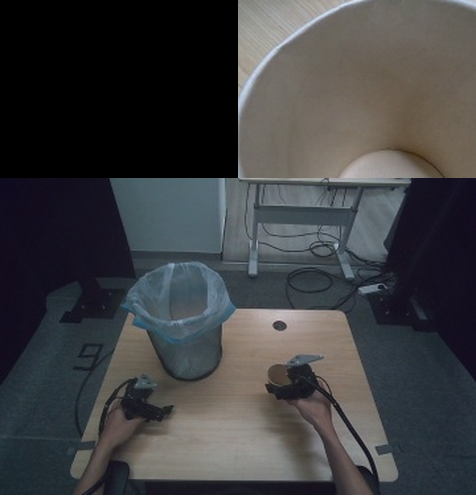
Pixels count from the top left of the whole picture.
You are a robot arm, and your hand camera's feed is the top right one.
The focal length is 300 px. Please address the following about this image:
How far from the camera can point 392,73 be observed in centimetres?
10.9

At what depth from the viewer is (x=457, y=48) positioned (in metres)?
0.09

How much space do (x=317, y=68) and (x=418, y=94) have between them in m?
0.04

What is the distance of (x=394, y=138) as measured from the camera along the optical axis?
0.15m

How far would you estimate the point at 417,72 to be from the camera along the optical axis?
106 millimetres

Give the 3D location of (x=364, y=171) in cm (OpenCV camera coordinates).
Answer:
(0.4, 4.3, 15.3)

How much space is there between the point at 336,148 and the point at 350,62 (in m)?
0.05

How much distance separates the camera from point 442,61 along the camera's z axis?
0.318ft

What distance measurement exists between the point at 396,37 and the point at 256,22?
18.0 centimetres

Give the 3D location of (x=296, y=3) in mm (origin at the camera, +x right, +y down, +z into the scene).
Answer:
(-50, -71, 254)

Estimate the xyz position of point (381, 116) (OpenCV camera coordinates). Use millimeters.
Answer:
(11, 13, 135)

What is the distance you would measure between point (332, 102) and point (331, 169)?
0.138ft

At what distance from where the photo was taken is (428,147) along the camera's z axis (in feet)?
0.47

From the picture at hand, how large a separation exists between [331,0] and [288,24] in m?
0.04

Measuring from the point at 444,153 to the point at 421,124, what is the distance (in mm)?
17

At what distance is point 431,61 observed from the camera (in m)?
0.10

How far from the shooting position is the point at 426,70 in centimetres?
10.3

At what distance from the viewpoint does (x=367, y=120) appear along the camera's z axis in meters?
0.14
